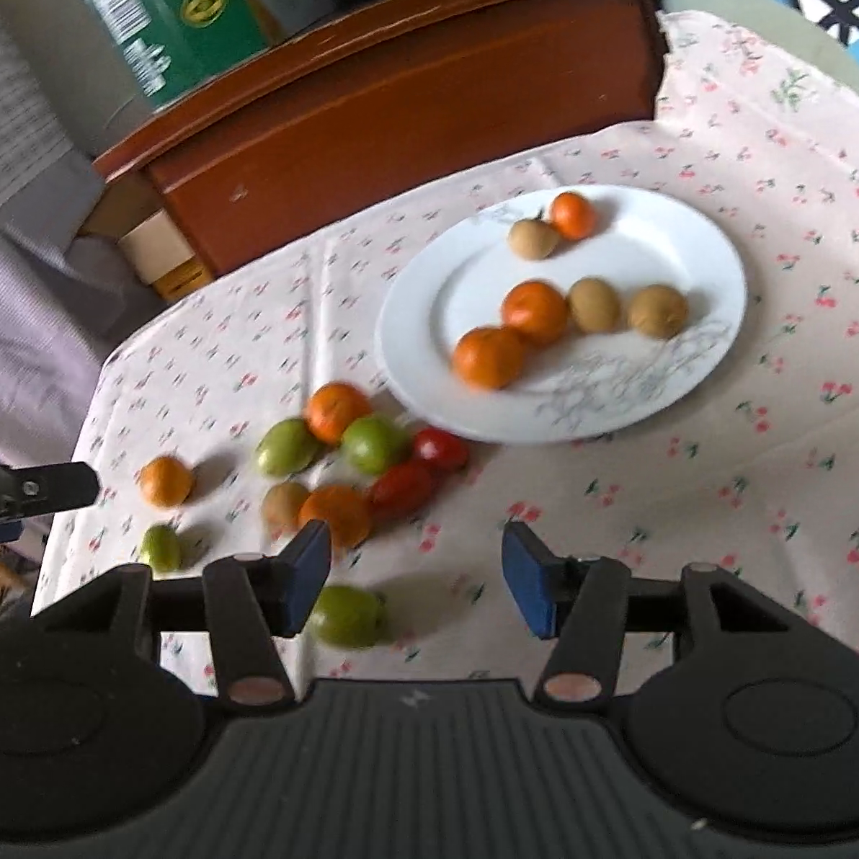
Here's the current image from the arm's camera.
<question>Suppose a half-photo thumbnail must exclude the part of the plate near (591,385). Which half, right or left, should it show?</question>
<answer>left</answer>
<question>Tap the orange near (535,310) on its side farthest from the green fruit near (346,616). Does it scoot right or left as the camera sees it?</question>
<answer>left</answer>
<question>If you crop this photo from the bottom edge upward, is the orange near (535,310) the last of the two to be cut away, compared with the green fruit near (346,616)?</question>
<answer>yes</answer>
